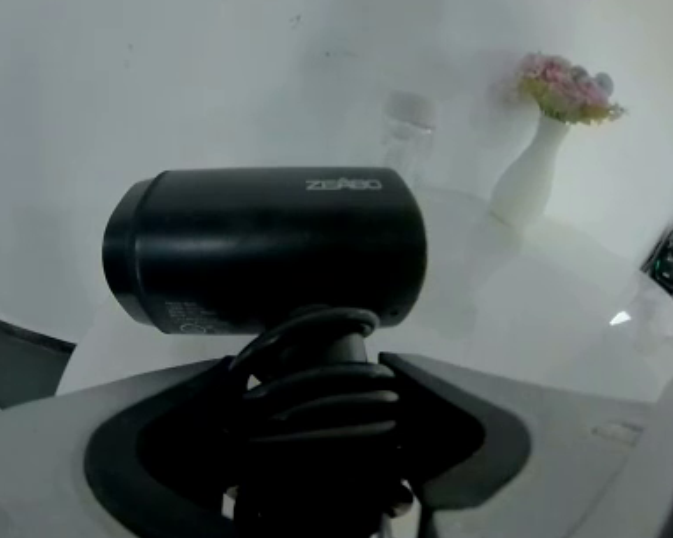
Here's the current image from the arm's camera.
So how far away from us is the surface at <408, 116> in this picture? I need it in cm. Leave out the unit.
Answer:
25.1
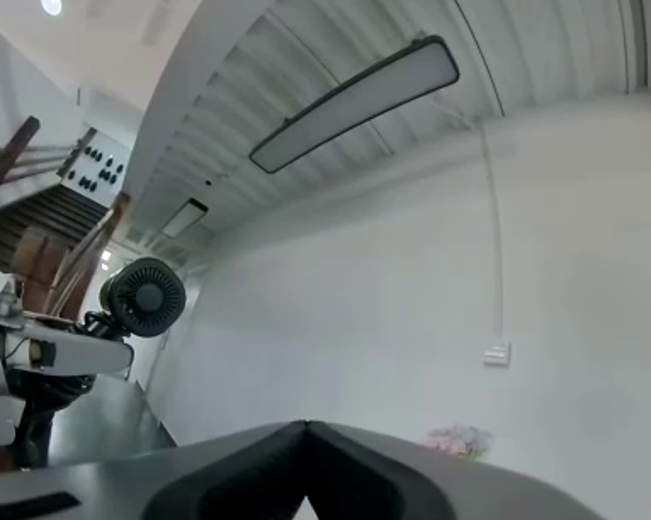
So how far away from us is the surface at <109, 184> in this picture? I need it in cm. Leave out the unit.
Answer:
536.2
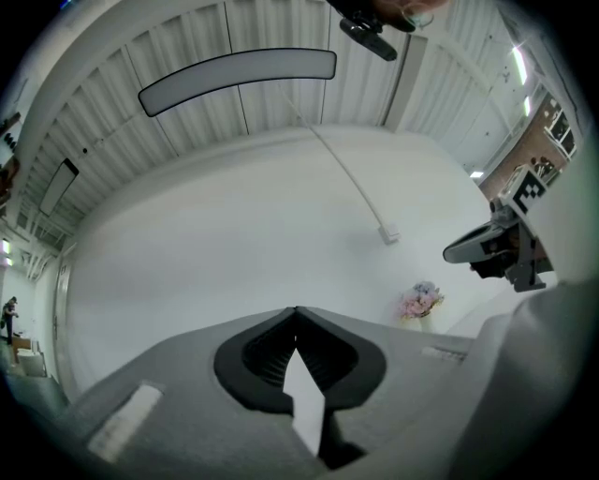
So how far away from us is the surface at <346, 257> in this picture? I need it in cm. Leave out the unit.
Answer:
60.1
